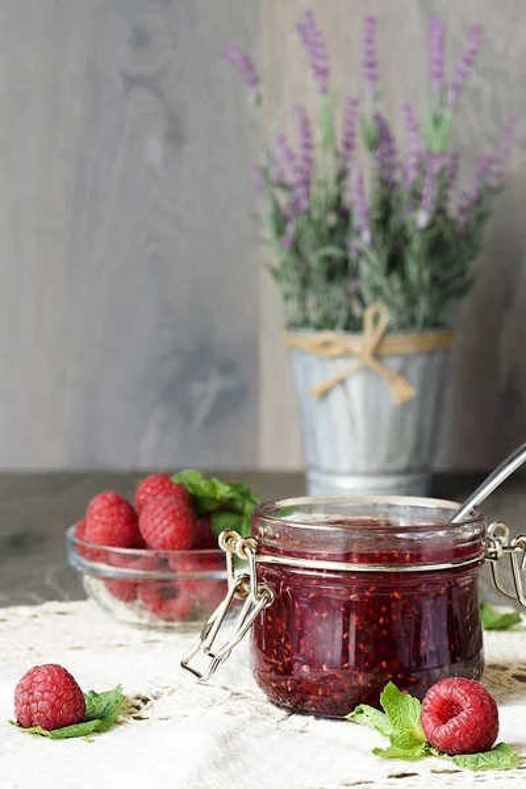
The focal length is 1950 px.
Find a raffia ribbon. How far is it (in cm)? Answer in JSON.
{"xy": [370, 350], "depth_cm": 102.2}
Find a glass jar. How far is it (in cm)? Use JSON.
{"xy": [357, 600], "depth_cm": 64.0}
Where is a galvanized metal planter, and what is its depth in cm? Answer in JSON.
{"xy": [368, 421], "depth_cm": 103.5}
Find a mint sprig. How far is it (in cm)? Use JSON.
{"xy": [414, 737], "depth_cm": 62.1}
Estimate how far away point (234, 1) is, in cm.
122.4
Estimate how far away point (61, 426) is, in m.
1.26
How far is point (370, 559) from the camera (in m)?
0.64
